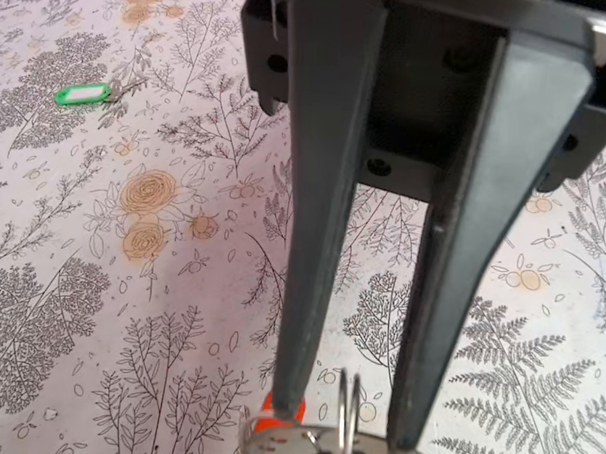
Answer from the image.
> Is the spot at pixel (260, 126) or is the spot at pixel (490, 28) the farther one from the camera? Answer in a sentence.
Of the spot at pixel (260, 126) and the spot at pixel (490, 28), the more distant from the viewpoint is the spot at pixel (260, 126).
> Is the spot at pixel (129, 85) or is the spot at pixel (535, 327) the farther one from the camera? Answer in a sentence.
Of the spot at pixel (129, 85) and the spot at pixel (535, 327), the more distant from the viewpoint is the spot at pixel (129, 85).
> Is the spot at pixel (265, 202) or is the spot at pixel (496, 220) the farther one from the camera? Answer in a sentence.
Of the spot at pixel (265, 202) and the spot at pixel (496, 220), the more distant from the viewpoint is the spot at pixel (265, 202).
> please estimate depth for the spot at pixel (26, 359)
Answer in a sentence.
Along the camera's viewing axis, the spot at pixel (26, 359) is 11.6 inches out.
